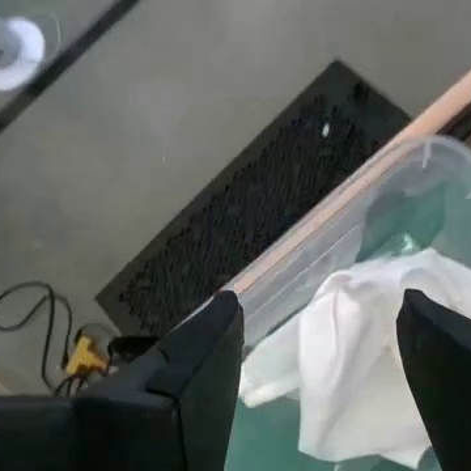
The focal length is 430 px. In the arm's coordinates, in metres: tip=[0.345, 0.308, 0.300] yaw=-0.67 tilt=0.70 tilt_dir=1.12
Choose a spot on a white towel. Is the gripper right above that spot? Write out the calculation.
White towel: at (326, 359)
Where the gripper would land: (346, 355)
Gap right in the picture ≈ -0.014 m
Gap up in the picture ≈ -0.002 m
Picture right, in the arm's axes = (cos(yaw), sin(yaw)) = (cos(-0.67), sin(-0.67)) = (0.784, -0.621)
Picture up, in the arm's axes = (-sin(yaw), cos(yaw)) = (0.621, 0.784)
Move = gap right × picture right + gap up × picture up = -0.014 × (0.784, -0.621) + (-0.002) × (0.621, 0.784) = (-0.012, 0.007) m
Target = tip + move = (0.345, 0.308) + (-0.012, 0.007) = (0.333, 0.315) m
Length of the move = √((-0.012)² + 0.007²) = 0.014 m
Lined up (within 0.02 m)? 0.014 < 0.02, so yes
